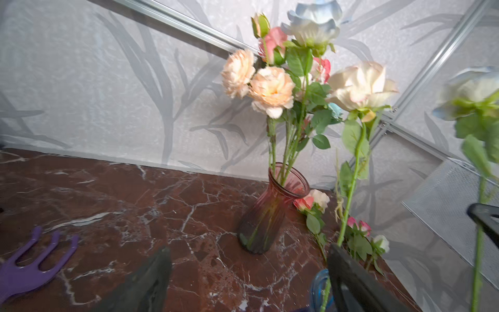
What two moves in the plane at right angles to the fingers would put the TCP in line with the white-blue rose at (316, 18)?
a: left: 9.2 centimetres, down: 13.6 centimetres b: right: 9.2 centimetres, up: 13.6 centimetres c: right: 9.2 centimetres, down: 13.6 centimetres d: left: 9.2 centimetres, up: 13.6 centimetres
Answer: b
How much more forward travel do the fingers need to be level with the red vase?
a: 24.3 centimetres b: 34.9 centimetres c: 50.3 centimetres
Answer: a
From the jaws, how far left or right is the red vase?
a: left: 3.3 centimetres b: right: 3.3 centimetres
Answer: b
